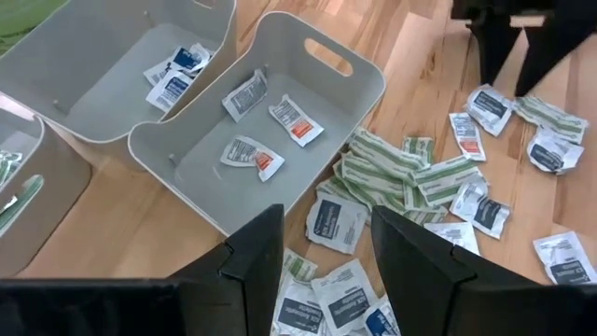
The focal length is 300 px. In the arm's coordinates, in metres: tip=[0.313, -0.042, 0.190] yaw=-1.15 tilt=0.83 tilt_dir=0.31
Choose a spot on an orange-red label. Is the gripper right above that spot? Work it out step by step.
Orange-red label: pixel (301, 129)
Going straight down, the gripper lands at: (289, 284)
Offset right in the image ≈ 0.009 m
Offset up in the image ≈ 0.156 m
Image right, in the arm's axes = (cos(yaw), sin(yaw)) = (cos(-1.15), sin(-1.15)) = (0.408, -0.913)
Image up, in the arm's axes = (-sin(yaw), cos(yaw)) = (0.913, 0.408)
Move = offset right × image right + offset up × image up = 0.009 × (0.408, -0.913) + 0.156 × (0.913, 0.408) = (0.146, 0.055) m
Target = tip + move = (0.313, -0.042) + (0.146, 0.055) = (0.459, 0.013) m
Distance to move = √(0.146² + 0.055²) = 0.156 m
Lined up (within 0.02 m)? 0.156 ≥ 0.02, so no
